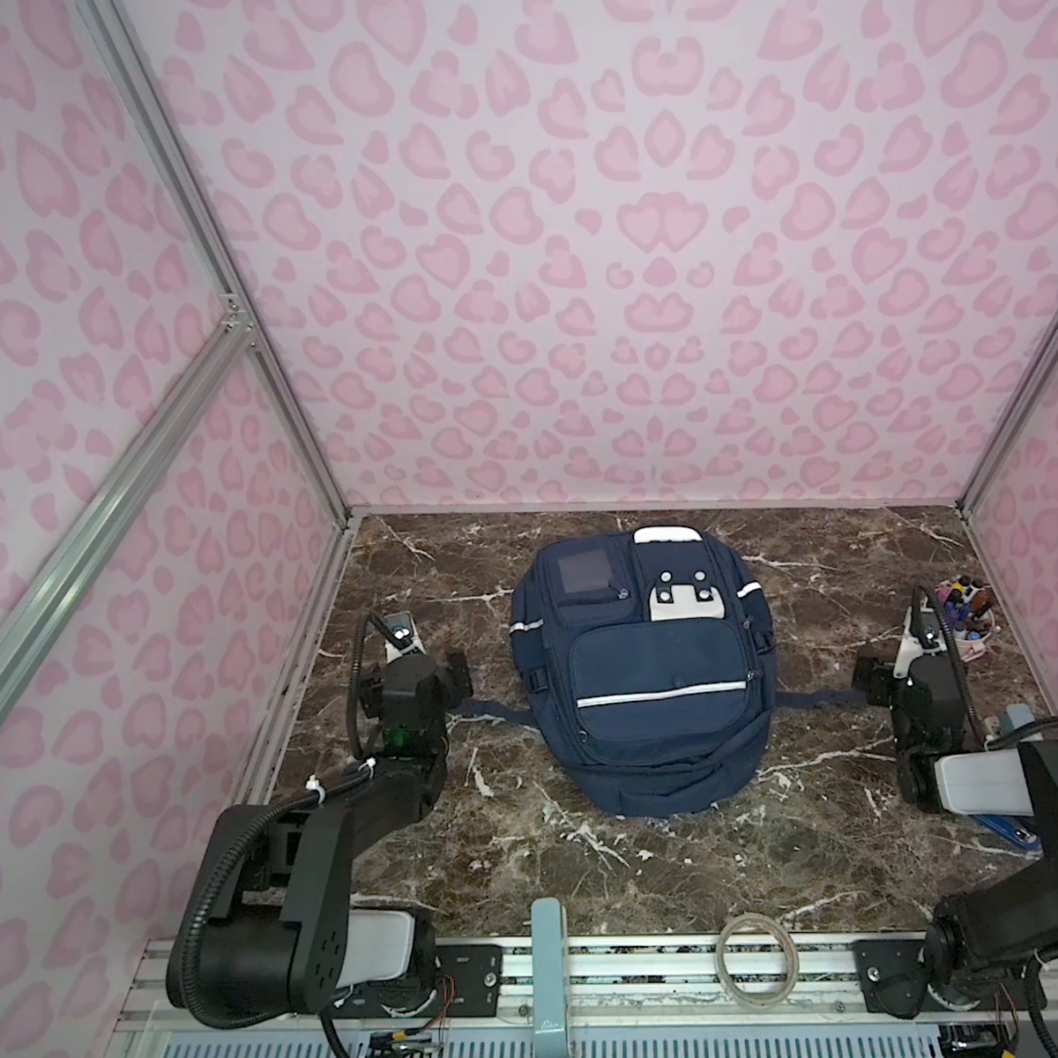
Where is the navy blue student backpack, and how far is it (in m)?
(646, 655), 0.909 m
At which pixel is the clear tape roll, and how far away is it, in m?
(794, 964), 0.739 m
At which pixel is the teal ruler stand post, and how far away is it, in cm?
(550, 919), 74.1 cm
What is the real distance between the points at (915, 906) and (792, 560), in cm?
55.1
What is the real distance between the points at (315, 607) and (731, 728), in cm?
74.6
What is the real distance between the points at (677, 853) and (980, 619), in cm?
53.4
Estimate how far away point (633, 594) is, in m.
0.97
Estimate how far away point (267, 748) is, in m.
0.97
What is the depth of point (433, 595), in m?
1.11
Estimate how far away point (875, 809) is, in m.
0.87
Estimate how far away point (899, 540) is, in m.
1.18
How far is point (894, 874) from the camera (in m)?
0.82
